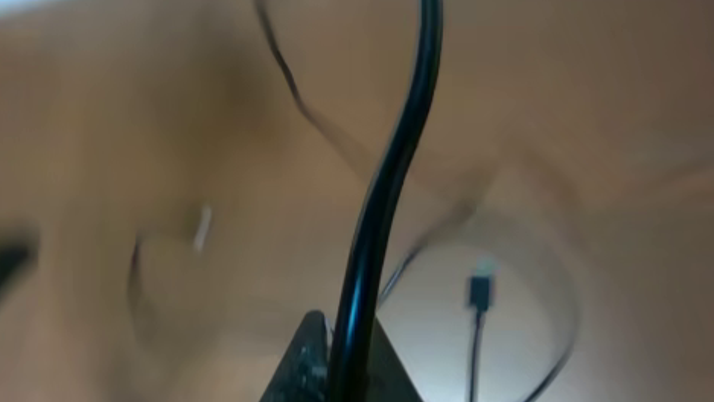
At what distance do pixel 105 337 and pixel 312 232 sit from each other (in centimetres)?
33.2

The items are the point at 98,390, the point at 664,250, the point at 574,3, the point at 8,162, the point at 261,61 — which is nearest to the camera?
the point at 664,250

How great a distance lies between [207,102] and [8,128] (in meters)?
0.412

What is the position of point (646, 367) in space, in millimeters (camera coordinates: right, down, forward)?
(228, 131, 410)

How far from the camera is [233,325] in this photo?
561 mm

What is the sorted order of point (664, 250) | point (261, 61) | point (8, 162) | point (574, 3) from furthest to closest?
point (8, 162) → point (261, 61) → point (574, 3) → point (664, 250)

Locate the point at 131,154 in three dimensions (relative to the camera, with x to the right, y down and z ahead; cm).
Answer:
(-30.6, -6.3, 64.9)

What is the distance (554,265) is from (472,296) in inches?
3.00

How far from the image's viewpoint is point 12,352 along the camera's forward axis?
2.296 feet

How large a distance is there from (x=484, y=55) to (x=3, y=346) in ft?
2.545

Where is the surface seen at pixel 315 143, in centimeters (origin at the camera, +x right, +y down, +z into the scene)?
(-4.6, -6.3, 54.4)

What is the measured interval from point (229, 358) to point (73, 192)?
0.350m

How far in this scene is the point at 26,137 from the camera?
0.743 meters

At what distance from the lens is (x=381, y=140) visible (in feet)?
1.685

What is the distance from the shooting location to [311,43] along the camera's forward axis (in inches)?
22.03

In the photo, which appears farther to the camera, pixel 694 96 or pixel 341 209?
pixel 341 209

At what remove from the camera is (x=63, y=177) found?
0.699 metres

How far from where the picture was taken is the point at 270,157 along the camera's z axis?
565 mm

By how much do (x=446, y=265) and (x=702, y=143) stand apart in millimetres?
230

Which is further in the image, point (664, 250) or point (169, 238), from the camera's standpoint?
point (169, 238)

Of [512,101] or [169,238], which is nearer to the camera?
[512,101]

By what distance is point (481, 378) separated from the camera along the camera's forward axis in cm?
45.6

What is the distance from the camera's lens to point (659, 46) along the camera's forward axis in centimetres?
42.7
